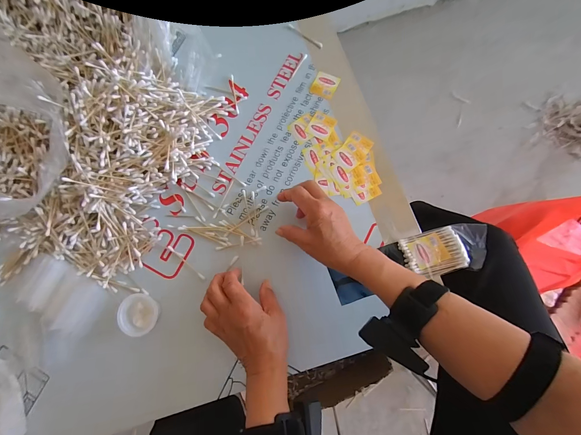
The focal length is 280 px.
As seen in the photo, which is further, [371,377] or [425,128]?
[425,128]

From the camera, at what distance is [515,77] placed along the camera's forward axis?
959 millimetres

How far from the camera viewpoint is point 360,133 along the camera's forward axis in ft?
1.438

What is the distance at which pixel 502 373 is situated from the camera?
9.27 inches

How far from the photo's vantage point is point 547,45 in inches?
37.18

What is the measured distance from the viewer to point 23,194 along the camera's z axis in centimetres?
41.8

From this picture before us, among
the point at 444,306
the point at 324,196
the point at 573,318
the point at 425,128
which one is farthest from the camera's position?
the point at 425,128

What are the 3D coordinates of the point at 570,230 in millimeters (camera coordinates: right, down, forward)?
(623, 30, 616)

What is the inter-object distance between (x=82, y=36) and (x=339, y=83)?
0.426 meters

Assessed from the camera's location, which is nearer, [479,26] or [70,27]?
[70,27]

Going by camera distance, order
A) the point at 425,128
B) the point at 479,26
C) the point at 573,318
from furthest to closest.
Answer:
the point at 479,26 → the point at 425,128 → the point at 573,318

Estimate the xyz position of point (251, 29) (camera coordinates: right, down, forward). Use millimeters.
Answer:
(-70, -334, 493)

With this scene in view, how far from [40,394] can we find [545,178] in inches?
50.88

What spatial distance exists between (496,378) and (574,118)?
105.9 centimetres

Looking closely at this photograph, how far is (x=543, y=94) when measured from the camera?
93.0cm

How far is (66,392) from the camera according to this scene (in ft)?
1.317

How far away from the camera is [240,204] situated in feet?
1.396

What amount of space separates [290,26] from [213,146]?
256 millimetres

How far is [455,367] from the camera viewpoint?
10.37 inches

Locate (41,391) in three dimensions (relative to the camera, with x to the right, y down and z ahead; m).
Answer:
(-0.346, 0.243, 0.385)

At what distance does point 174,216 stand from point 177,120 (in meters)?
0.148

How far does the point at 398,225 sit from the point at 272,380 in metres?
0.266

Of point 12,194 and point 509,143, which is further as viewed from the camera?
point 509,143
